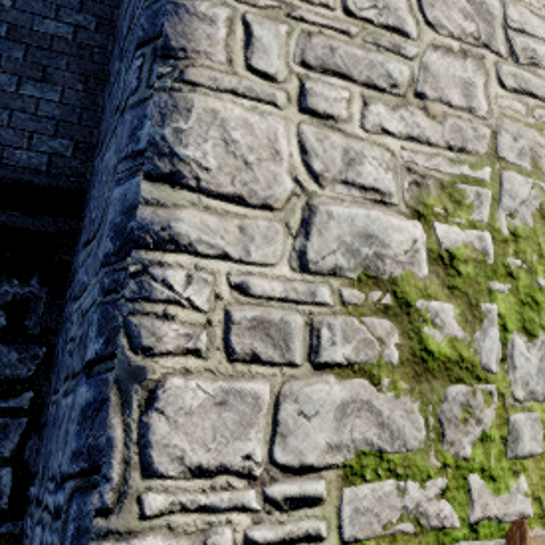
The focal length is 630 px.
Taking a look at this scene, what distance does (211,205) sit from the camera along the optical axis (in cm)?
429

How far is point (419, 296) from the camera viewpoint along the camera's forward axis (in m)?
4.71

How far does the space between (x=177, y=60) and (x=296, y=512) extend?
10.0ft

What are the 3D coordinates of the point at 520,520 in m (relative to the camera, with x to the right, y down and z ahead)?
(1.78, 1.77, 4.53)

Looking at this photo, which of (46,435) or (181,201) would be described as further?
(46,435)

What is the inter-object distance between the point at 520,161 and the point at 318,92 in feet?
6.80

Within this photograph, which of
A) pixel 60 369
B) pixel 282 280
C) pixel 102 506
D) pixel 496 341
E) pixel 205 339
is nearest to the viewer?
pixel 102 506

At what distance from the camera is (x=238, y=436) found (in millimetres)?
4014

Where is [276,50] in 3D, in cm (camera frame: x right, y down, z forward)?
(3, -170, 478)

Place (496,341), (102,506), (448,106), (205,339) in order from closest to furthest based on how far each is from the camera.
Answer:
1. (102,506)
2. (205,339)
3. (496,341)
4. (448,106)

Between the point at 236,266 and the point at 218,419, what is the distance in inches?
36.6

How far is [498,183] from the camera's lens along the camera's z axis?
5315mm

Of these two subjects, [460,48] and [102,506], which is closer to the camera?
[102,506]

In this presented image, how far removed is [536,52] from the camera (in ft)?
19.6

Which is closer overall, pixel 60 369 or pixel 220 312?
pixel 220 312

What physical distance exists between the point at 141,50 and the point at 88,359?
2195 millimetres

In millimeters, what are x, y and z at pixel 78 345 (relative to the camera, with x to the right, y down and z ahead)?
(-1271, 464, 4825)

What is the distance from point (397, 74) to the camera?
5182 millimetres

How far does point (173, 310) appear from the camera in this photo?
4061 mm

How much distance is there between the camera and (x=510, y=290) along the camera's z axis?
506cm

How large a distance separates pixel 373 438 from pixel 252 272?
136 cm

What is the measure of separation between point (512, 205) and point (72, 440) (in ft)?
12.3

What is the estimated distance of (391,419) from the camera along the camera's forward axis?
4.39 meters
